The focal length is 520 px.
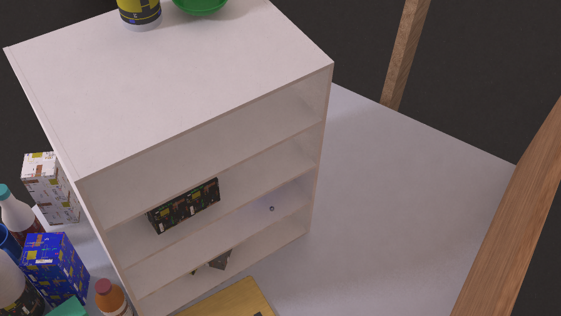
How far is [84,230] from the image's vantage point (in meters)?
1.258

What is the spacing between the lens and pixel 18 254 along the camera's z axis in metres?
1.203

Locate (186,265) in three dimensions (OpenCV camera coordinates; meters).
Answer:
(-0.188, 0.216, 1.056)

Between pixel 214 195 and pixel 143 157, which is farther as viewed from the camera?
pixel 214 195

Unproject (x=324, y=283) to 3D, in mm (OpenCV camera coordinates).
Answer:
(99, 284, 1194)

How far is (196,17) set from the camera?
2.962 feet

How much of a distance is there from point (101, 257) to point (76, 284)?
0.421ft

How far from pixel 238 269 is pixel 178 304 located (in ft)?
0.498

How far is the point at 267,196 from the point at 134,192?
15.13 inches

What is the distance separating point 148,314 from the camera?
1129 millimetres

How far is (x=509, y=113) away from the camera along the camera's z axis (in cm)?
270.5

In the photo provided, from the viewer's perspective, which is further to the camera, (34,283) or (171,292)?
(171,292)

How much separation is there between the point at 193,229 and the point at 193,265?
135 millimetres

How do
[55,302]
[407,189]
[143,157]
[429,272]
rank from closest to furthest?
1. [143,157]
2. [55,302]
3. [429,272]
4. [407,189]

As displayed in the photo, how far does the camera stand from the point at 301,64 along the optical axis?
837mm

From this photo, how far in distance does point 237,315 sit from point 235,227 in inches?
7.51

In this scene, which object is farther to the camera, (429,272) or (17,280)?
(429,272)

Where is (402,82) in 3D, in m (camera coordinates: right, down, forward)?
(0.499, -0.307, 2.138)

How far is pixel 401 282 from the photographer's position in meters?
1.200

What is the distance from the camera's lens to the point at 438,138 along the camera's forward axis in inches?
57.78

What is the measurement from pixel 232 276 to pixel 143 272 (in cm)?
22.3

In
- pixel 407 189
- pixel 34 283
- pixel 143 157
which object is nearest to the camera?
pixel 143 157

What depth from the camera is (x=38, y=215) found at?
1.280m
